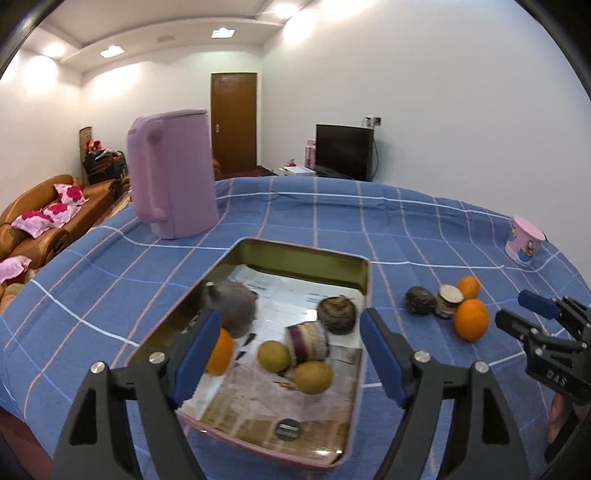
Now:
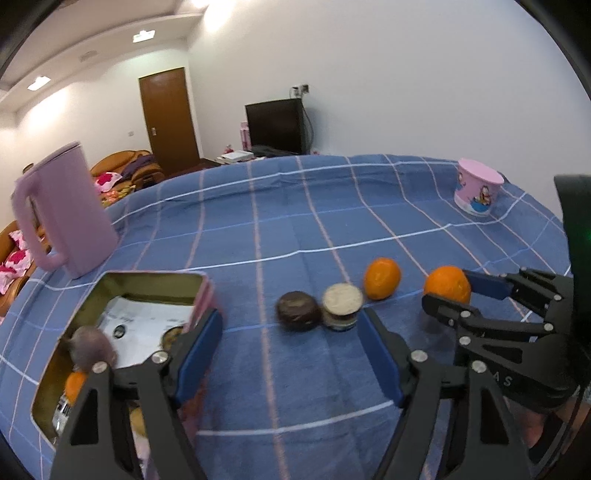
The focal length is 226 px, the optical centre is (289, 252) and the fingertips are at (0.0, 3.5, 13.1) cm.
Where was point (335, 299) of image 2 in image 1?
[448, 293]
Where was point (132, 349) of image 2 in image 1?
[271, 314]
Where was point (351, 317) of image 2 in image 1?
[456, 307]
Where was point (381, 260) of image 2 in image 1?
[469, 277]
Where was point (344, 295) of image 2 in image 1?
[453, 292]
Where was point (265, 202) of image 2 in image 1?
[370, 219]
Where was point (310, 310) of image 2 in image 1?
[432, 299]
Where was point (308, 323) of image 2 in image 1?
[430, 307]
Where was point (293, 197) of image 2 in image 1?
[392, 220]
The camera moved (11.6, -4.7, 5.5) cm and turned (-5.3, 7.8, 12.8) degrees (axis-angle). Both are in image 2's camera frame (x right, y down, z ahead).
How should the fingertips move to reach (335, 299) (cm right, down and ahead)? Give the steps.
Match in image 1: (448, 293)
Lens distortion: too large to triangulate
Depth by eye ≈ 17.1 cm
Right of the camera = (x - centre x) × depth / focal length = (335 - 289) × 17.1 / 226 = 3.5 cm
Down from the camera = (y - centre y) × depth / focal length = (299 - 252) × 17.1 / 226 = 3.6 cm
From the fingertips = (right, down, depth) - fingertips = (3.5, 3.6, 17.1) - (0.0, 3.5, 13.1) = (3.5, 0.1, 4.0) cm
Would closing now pinch that exact spot? no
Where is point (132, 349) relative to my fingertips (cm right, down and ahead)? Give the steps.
Match in image 1: (271, 314)
Lens distortion: too large to triangulate
Depth by eye ≈ 16.5 cm
Right of the camera ≈ -15.1 cm
Down from the camera ≈ 9.4 cm
From the fingertips = (right, down, depth) - fingertips = (-15.1, 9.4, 16.5) - (0.0, 3.5, 13.1) = (-15.1, 5.9, 3.4) cm
Would closing now pinch that exact spot? no
